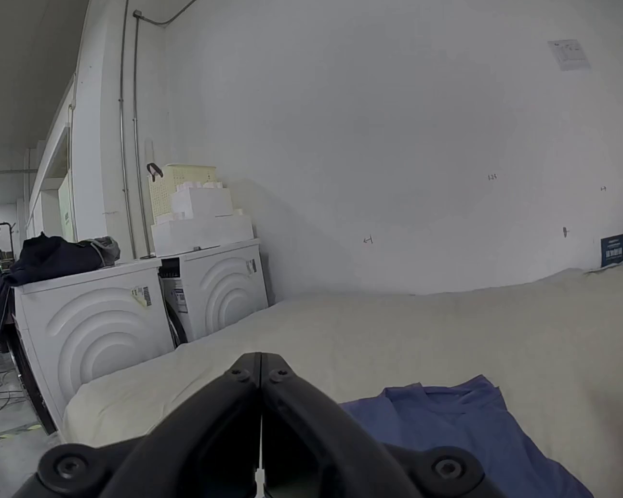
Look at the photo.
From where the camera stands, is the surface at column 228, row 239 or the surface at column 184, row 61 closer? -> surface at column 228, row 239
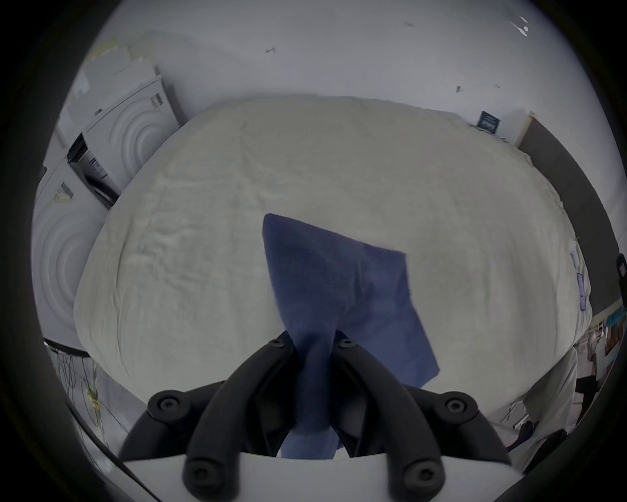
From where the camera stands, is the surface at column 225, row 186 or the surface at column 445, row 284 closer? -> surface at column 445, row 284
